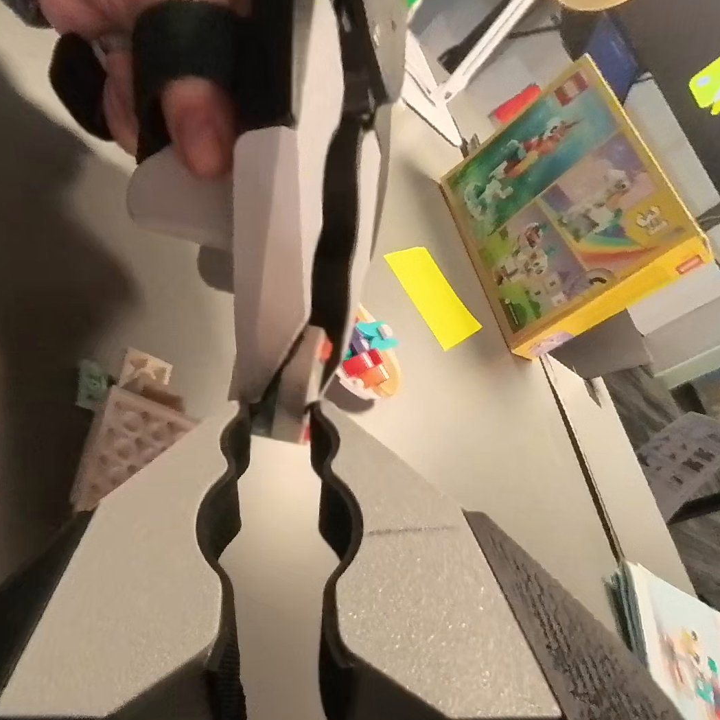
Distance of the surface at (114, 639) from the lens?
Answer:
6.4 centimetres
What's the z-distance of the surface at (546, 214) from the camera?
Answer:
49.9 centimetres
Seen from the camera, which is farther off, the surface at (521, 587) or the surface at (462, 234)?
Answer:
the surface at (462, 234)
